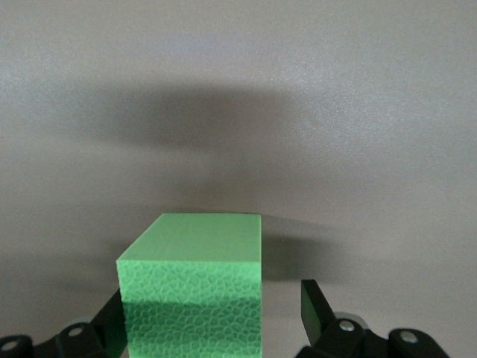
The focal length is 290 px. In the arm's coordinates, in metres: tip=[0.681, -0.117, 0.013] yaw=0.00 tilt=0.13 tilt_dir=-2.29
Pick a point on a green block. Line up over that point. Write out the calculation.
Green block: at (194, 299)
Going straight down, the gripper lands at: (221, 285)
Gap right in the image ≈ -0.004 m
Gap up in the image ≈ 0.020 m (measured parallel to the ground, though from here the point appears below the landing spot)
Image right, in the arm's axes = (cos(yaw), sin(yaw)) = (cos(0.00), sin(0.00)) = (1.000, 0.000)
Image up, in the arm's axes = (-sin(yaw), cos(yaw)) = (0.000, 1.000)
Move = gap right · image right + gap up · image up = -0.004 · (1.000, 0.000) + 0.020 · (0.000, 1.000) = (-0.004, 0.020) m
New position = tip + move = (0.681, -0.117) + (-0.004, 0.020) = (0.677, -0.097) m
Length of the move = √((-0.004)² + 0.020²) = 0.02040 m
Lined up to begin with (within 0.02 m)? 0.02040 ≥ 0.02, so no
